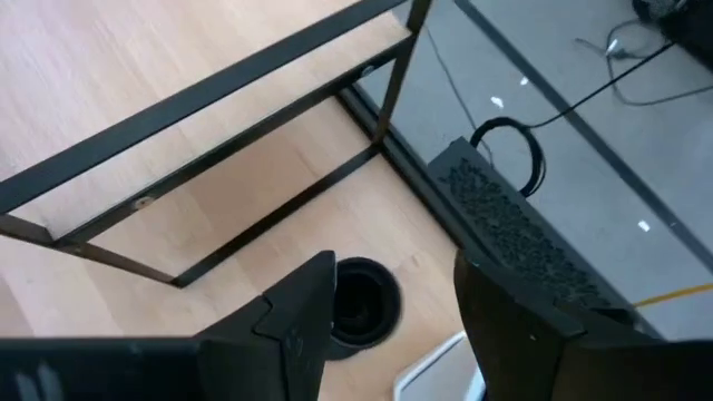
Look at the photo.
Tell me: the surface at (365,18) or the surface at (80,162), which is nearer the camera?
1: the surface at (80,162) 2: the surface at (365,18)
1

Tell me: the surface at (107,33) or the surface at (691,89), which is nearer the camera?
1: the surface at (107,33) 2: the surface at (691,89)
1

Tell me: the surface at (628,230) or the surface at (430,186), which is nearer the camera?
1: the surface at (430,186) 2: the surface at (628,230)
1

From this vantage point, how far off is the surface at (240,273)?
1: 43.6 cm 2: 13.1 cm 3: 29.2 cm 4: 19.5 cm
3

